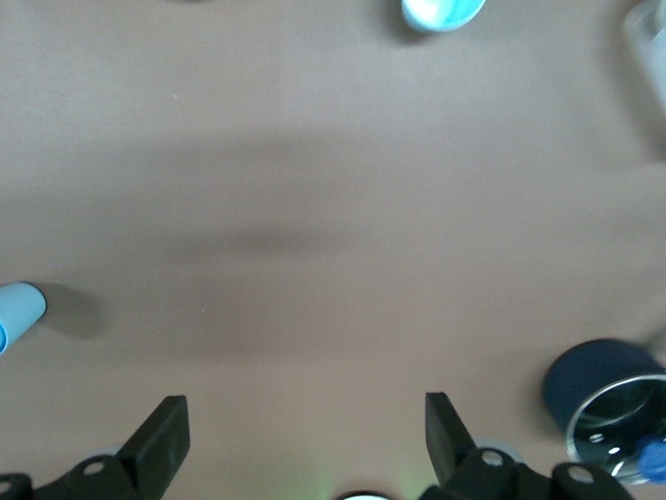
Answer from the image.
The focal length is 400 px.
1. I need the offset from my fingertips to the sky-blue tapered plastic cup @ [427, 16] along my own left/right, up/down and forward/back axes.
10.8 cm to the right, 27.3 cm up, 28.3 cm forward
